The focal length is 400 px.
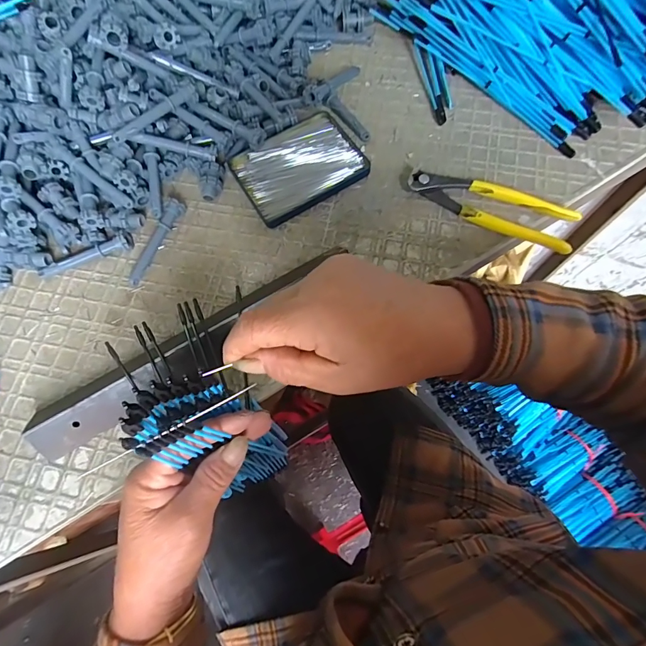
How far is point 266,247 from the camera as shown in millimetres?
403

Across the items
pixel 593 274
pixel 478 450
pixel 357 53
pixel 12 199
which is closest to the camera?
pixel 12 199

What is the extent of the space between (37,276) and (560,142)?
556 millimetres

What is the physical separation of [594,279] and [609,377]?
0.75m

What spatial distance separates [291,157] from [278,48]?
13.6 cm

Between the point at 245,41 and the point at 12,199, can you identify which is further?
the point at 245,41

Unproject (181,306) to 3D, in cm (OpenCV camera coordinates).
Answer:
(-12.5, -1.5, 34.8)

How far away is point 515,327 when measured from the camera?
20.9cm

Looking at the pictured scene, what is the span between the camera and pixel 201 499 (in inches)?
9.49

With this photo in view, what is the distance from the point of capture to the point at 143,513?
0.764ft

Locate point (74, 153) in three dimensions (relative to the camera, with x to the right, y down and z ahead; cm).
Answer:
(-25.0, -17.0, 39.8)

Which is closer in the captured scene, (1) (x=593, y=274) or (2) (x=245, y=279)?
(2) (x=245, y=279)

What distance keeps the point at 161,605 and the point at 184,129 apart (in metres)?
0.42

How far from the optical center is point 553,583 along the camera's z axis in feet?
0.70

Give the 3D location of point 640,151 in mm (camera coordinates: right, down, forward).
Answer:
(331, -179, 416)

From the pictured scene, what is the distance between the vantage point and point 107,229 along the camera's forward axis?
0.40 m

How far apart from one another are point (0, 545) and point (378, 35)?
0.65 m

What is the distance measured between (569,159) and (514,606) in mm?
414

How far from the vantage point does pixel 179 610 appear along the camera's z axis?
24.8 centimetres

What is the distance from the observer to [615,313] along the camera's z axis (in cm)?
23.1

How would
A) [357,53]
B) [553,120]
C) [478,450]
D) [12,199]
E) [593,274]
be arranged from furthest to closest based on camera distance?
[478,450]
[593,274]
[357,53]
[553,120]
[12,199]

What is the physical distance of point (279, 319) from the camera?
0.19m

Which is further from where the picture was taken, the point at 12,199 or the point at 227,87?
the point at 227,87
